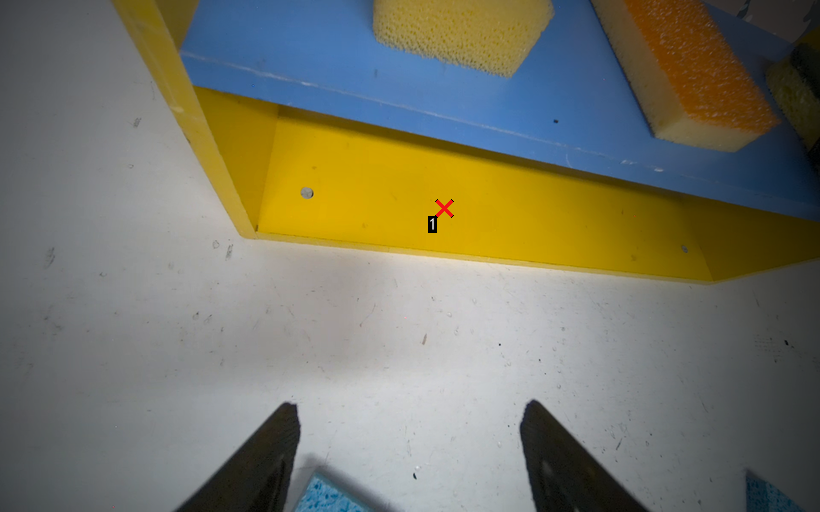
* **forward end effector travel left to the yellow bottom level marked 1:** 190 mm
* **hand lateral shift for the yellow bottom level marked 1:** right by 33 mm
